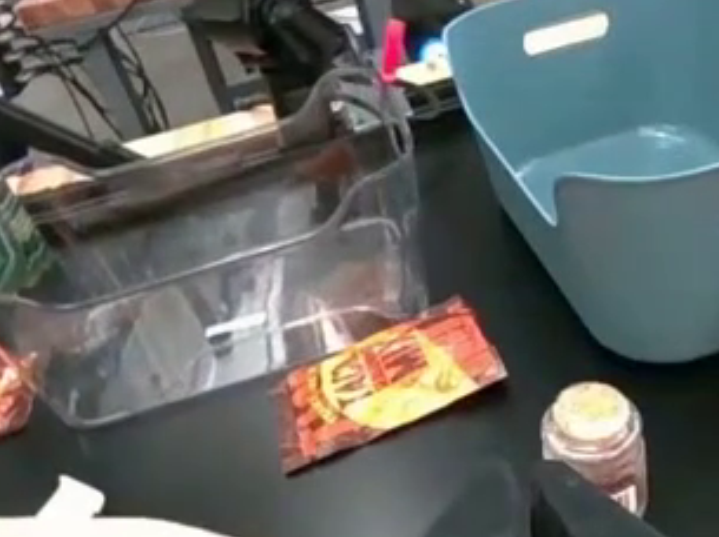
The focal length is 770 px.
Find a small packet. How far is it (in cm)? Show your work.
Pixel: (427, 361)
Edge pixels: (283, 427), (485, 337)
Size in the image = sqrt((485 - 283)^2 + (427 - 337)^2) = 221 px
Physical size: about 11.8 cm
Distance = focal length * physical size / size in the image = 770 * 11.8 / 221 = 41.1 cm
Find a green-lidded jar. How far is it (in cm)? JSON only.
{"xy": [8, 260], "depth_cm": 47.0}
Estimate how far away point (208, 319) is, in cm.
41.2
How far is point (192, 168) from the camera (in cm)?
62.2
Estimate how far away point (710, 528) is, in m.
0.316
